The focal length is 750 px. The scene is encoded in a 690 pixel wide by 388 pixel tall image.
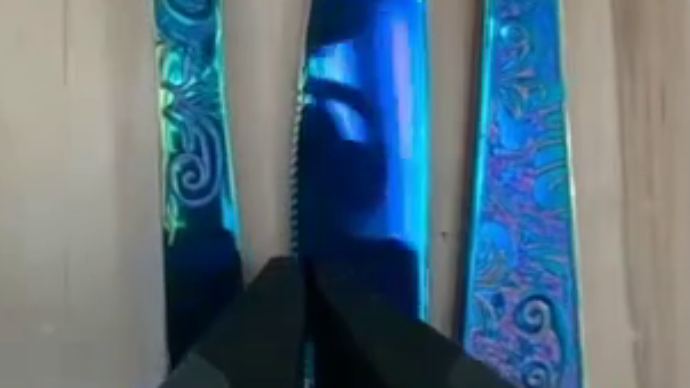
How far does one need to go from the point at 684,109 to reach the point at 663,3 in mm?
17

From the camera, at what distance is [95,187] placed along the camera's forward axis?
10.6 centimetres

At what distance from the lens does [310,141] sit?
109mm

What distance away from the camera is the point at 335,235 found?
0.109 metres

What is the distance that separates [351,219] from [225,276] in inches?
0.78

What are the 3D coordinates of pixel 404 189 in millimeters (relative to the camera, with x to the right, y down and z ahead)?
(8, -1, 110)

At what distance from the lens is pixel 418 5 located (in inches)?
4.42

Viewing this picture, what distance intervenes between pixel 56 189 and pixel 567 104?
0.257 ft

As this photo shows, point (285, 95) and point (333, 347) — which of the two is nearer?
point (333, 347)

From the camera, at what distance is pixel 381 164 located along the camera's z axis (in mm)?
110

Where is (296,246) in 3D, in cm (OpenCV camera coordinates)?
(-0.7, 0.8, 10.9)

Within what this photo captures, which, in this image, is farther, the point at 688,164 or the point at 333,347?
the point at 688,164

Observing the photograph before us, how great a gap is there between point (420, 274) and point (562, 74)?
0.038 meters

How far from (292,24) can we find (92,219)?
42 millimetres

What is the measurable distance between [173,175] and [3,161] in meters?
0.025

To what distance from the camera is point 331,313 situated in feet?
0.292

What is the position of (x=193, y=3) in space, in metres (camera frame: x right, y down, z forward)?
(-0.022, -0.028, 0.107)

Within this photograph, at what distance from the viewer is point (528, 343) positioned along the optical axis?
4.51 inches

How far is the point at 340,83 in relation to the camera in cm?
11.0

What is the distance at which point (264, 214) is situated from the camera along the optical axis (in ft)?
0.363
